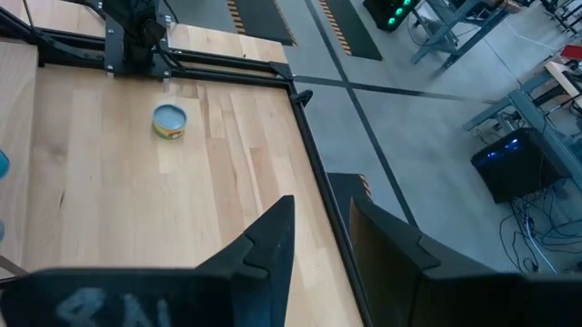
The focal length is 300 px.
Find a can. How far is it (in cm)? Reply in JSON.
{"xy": [168, 123], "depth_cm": 57.3}
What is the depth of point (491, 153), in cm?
258.6
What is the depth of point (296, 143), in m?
0.725
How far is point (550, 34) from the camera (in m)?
4.915
